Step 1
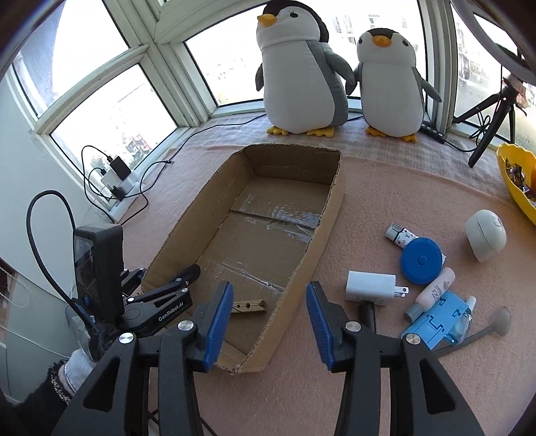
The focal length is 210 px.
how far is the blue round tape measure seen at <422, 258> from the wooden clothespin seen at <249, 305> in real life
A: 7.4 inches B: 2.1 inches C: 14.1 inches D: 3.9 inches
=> A
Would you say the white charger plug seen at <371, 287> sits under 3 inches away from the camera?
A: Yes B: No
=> B
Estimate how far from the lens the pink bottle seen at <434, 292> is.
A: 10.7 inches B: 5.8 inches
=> B
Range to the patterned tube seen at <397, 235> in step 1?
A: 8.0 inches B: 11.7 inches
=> A
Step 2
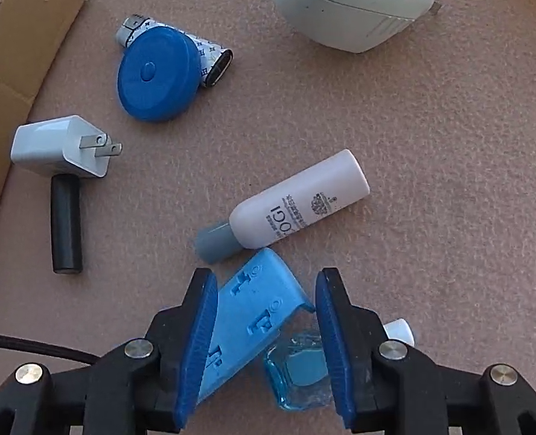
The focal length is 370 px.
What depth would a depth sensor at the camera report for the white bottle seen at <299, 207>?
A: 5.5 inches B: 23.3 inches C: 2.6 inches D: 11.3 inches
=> A
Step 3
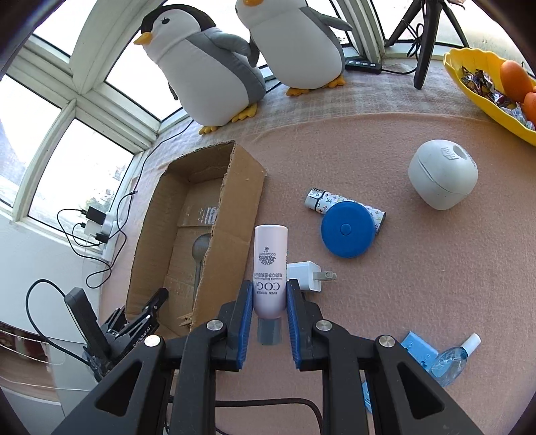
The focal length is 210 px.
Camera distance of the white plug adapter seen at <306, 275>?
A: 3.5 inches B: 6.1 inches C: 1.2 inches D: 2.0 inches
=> B
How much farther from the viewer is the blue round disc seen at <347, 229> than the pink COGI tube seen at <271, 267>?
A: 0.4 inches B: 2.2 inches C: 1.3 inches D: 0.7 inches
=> B
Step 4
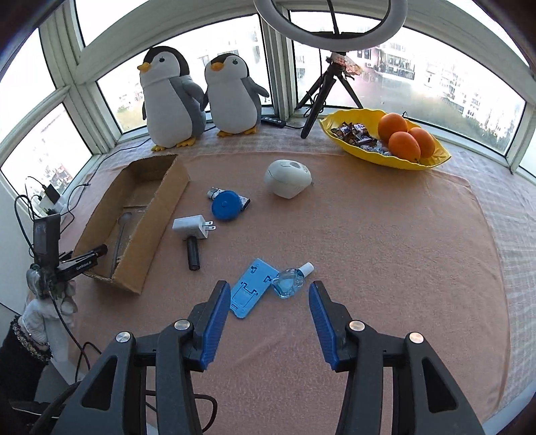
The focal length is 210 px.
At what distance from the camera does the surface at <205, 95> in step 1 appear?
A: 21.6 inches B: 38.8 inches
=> A
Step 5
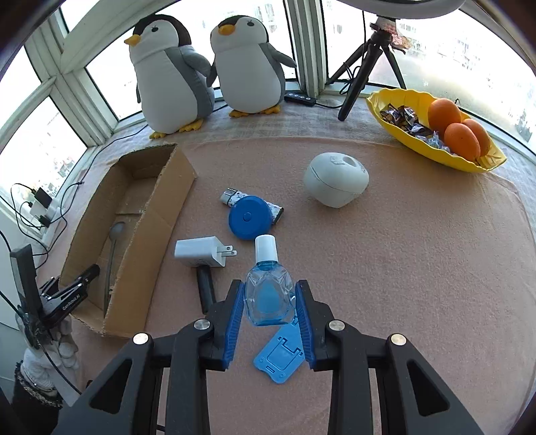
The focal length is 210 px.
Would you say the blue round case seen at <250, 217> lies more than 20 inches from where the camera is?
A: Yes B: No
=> B
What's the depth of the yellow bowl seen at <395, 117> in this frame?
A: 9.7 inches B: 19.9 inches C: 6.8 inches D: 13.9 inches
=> A
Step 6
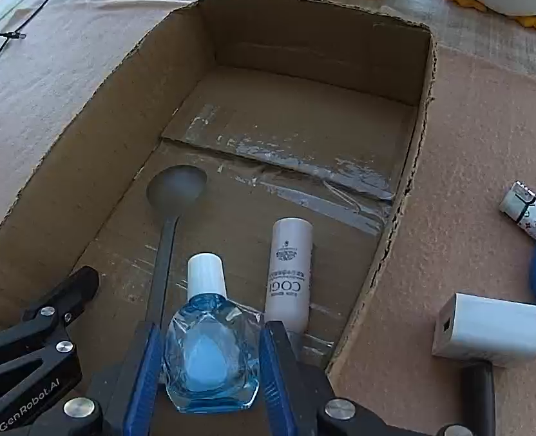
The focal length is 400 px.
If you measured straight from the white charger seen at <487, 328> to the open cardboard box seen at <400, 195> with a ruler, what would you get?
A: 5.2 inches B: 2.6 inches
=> B
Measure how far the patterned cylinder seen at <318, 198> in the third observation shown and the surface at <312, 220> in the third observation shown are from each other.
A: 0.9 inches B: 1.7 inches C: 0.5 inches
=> A
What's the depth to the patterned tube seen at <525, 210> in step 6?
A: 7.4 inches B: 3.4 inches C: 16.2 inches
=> A
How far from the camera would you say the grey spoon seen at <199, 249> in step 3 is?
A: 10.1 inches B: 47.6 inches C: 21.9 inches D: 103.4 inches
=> A
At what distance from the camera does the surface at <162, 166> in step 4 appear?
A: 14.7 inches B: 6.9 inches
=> A
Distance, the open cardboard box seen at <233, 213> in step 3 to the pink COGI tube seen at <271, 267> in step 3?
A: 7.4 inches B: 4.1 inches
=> B
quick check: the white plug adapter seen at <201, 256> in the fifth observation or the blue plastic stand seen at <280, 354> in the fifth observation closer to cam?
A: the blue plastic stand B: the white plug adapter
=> A
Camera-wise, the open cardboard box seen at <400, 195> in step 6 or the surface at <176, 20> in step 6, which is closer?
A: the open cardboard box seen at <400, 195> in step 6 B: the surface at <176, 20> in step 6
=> A
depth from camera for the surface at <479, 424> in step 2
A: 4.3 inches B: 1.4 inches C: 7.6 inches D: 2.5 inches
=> D
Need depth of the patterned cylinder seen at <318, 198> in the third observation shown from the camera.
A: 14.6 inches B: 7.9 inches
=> B
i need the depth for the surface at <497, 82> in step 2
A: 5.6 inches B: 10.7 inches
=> A
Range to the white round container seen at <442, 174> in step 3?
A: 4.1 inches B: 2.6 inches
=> A
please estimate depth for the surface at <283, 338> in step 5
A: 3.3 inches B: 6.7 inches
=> B
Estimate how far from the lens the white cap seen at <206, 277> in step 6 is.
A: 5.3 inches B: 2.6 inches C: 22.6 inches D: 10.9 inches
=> A
